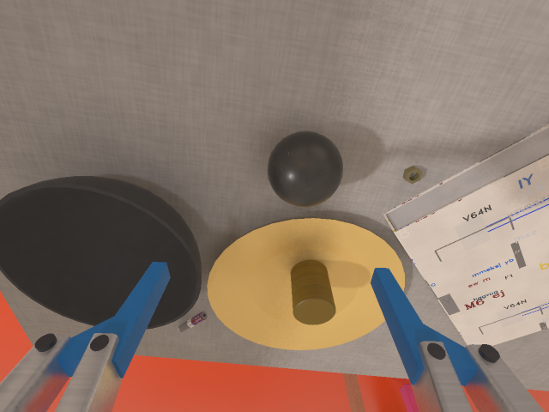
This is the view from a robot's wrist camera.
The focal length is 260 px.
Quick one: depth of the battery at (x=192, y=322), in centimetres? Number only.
33.5
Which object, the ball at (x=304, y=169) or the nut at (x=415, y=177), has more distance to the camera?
nut
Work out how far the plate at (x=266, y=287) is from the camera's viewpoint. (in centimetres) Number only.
30.7
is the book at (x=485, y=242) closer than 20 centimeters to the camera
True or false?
false
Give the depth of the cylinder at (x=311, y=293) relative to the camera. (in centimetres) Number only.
24.5
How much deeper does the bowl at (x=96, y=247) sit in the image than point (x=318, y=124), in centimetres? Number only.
5.9
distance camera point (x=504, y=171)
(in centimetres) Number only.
20.7
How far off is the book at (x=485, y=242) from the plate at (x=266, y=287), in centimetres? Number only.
22.1
